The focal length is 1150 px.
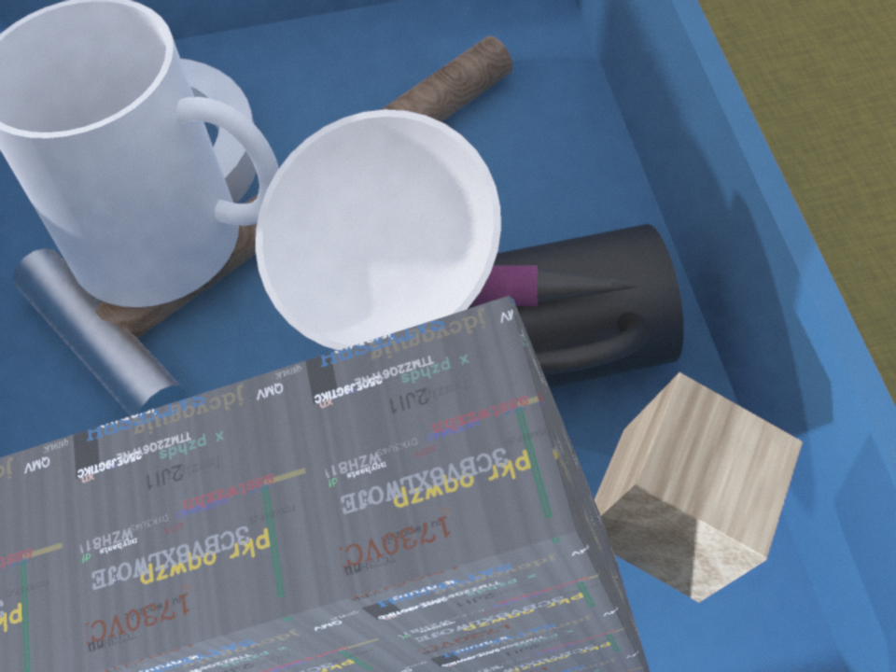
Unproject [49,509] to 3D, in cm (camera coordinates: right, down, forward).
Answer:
(-9.1, 4.0, 26.4)

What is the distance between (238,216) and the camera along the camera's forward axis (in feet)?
1.77

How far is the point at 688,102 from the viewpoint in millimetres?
533

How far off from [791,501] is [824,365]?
0.09 meters

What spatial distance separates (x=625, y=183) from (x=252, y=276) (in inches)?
8.11

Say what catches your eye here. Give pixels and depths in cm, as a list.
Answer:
- mug (127, 167): 48.1 cm
- block (696, 489): 38.7 cm

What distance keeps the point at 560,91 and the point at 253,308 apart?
21.9 centimetres

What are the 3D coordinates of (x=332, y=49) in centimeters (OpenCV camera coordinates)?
(-6.8, -17.0, 68.2)

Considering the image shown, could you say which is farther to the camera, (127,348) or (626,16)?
(626,16)

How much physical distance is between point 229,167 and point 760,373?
0.29 meters

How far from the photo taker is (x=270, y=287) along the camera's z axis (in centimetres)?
47.7

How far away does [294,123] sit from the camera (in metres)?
0.65

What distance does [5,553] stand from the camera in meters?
0.26

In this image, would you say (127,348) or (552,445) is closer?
(552,445)

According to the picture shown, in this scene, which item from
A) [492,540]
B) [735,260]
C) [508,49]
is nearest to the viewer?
[492,540]

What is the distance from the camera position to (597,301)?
1.662 ft

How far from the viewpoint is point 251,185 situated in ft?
2.06

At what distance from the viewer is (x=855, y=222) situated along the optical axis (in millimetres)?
607
